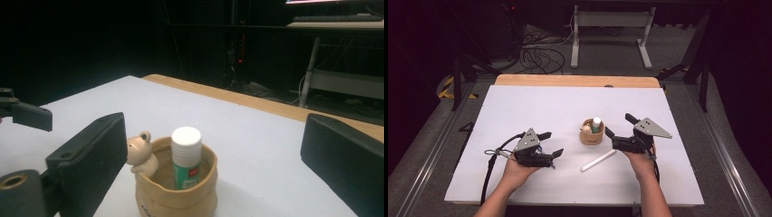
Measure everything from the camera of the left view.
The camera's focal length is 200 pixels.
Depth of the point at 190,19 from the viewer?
1.40 m
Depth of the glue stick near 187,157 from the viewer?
0.16 m
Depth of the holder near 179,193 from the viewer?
0.15 m
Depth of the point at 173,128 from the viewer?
0.37 m
